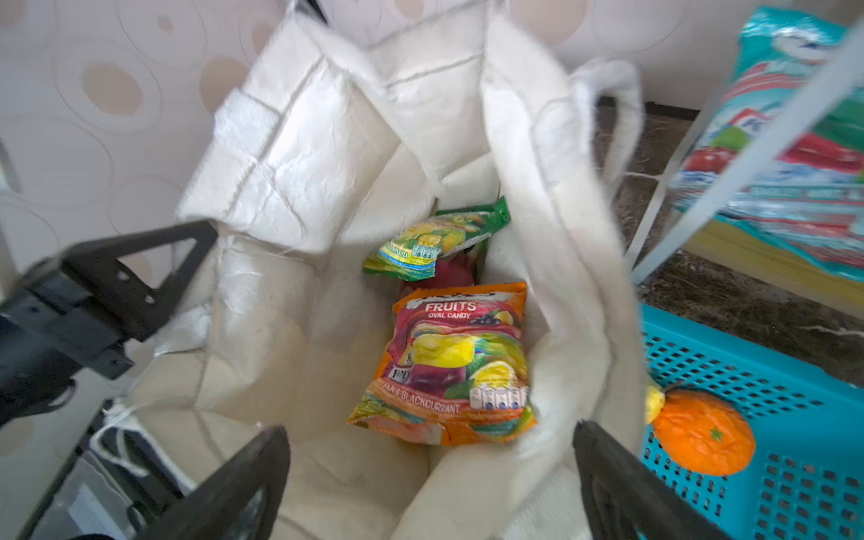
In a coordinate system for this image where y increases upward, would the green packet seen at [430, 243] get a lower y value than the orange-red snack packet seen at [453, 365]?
No.

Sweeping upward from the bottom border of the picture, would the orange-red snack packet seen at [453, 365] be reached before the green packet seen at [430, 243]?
Yes.

